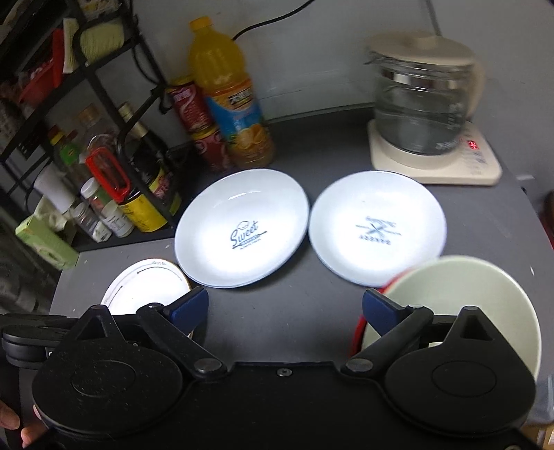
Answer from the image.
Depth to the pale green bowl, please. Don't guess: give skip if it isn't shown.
0.191 meters.

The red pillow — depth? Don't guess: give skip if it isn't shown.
skip

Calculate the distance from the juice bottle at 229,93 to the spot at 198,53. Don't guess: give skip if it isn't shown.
0.084 meters.

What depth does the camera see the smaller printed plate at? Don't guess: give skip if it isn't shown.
0.334 meters.

